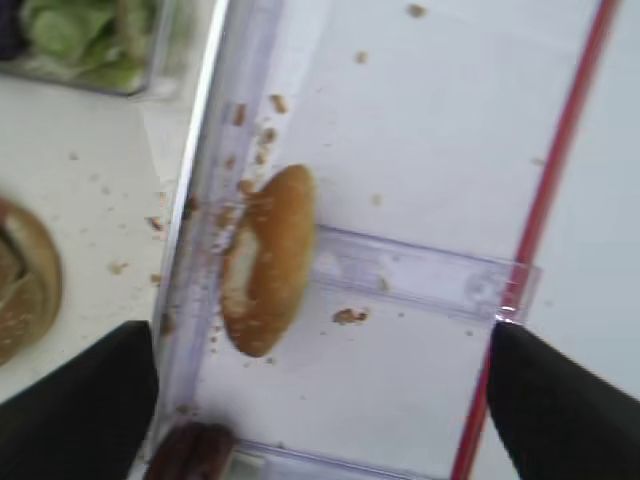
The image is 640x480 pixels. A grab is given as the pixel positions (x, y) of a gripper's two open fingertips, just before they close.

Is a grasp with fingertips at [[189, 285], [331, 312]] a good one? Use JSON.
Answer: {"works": true}

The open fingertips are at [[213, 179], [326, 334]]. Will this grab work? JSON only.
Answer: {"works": true}

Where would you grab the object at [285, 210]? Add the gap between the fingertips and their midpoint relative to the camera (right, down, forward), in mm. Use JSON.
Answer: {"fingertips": [[203, 235], [335, 278]], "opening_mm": 61, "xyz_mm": [-23, 14, 216]}

